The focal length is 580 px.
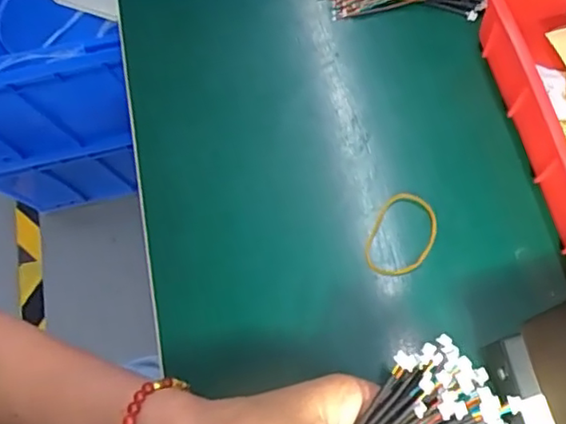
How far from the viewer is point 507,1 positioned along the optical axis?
35.5cm

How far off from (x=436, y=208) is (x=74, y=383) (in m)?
0.231

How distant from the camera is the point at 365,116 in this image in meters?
0.394

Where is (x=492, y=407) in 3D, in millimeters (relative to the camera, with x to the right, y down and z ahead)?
(98, 92, 269)

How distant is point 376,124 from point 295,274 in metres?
0.118

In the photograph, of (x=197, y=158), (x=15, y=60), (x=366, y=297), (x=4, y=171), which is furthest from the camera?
(x=4, y=171)

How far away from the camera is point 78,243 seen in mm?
1208

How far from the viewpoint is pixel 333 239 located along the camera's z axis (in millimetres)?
365

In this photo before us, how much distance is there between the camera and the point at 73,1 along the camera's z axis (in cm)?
103.4

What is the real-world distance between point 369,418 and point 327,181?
15.5 cm

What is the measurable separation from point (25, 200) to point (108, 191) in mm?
149

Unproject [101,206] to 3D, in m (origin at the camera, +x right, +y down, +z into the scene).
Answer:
(-0.355, -0.012, 1.196)

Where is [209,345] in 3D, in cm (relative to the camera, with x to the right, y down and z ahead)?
(-4.3, 7.9, 35.7)

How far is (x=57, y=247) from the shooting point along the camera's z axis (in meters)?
1.215

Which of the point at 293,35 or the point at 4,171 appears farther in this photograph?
the point at 4,171

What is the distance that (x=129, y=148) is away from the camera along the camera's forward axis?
39.94 inches

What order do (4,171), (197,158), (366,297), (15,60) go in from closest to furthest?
1. (366,297)
2. (197,158)
3. (15,60)
4. (4,171)

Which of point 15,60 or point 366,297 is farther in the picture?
point 15,60

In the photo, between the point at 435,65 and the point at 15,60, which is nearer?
the point at 435,65

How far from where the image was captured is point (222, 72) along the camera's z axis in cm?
40.8

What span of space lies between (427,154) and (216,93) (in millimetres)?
149

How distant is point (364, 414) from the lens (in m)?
0.281

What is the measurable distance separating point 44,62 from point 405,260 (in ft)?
2.088
